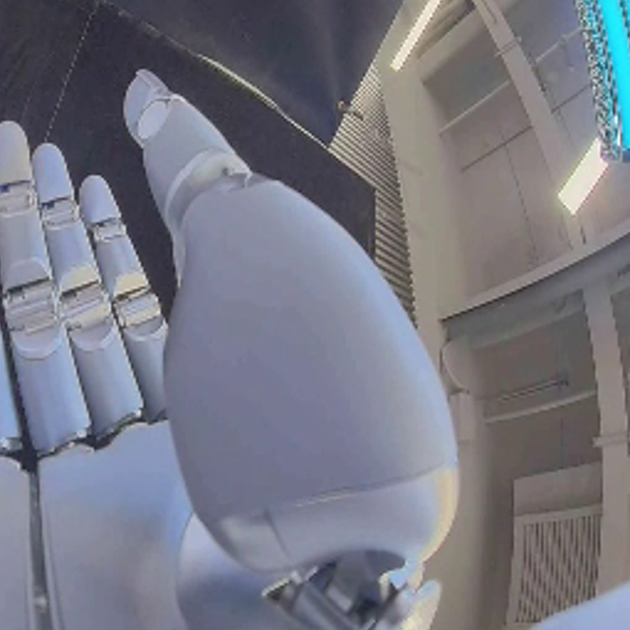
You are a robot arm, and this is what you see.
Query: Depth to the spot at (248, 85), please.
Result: 0.97 m
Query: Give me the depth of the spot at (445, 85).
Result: 2.72 m
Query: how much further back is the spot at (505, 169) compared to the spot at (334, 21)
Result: 1.44 m
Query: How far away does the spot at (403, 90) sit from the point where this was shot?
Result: 2.25 m
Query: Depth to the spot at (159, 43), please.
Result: 0.72 m
